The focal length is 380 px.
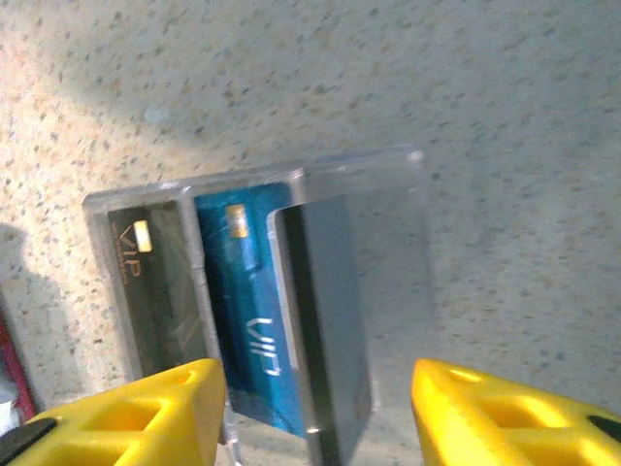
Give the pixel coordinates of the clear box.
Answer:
[378, 159]

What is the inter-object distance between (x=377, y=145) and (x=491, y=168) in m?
0.053

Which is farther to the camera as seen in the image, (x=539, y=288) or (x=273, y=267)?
(x=539, y=288)

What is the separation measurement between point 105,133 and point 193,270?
3.17 inches

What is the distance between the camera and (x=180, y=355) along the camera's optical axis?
0.442 feet

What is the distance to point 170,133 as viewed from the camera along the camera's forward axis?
15.8 centimetres

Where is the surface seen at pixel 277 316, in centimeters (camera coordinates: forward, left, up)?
(12.2, 1.1, -2.5)

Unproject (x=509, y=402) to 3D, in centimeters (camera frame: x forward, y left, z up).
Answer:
(7.0, -3.7, -3.1)

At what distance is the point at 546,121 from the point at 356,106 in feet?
0.287

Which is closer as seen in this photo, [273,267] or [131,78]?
[273,267]

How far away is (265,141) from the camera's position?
0.162m

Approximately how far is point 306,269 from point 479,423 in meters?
0.061

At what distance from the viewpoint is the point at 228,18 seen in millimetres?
154

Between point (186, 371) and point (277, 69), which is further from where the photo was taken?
point (277, 69)

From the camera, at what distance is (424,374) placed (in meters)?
0.082

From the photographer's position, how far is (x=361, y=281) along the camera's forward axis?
0.172 m

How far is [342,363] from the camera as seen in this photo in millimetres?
126

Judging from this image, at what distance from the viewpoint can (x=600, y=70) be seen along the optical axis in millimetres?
169
